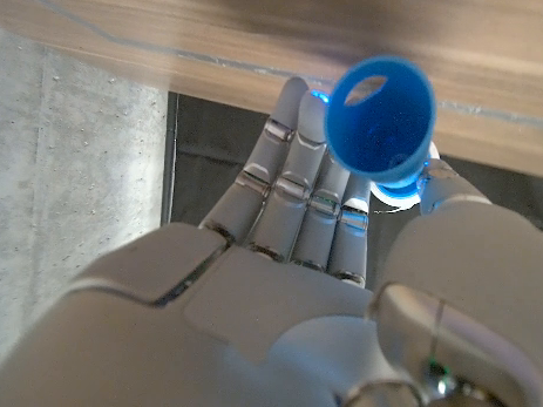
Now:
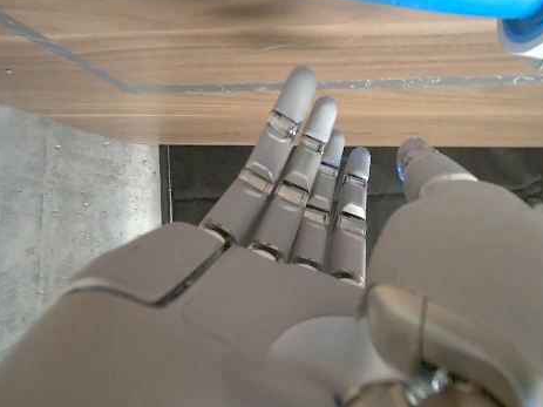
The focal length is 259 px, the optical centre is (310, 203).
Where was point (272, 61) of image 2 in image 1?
[270, 49]
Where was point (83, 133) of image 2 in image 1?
[86, 65]
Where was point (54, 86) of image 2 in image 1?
[35, 19]
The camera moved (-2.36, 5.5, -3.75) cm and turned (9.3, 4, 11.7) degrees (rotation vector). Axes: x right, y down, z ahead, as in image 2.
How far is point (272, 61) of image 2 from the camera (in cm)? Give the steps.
Match in image 1: (270, 49)
Lens distortion: small, but non-square pixels can throw off triangulation
Depth by eye ≈ 22.6 cm
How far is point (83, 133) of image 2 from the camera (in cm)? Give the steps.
Match in image 1: (86, 65)
Lens distortion: small, but non-square pixels can throw off triangulation
Depth by eye ≈ 44.3 cm
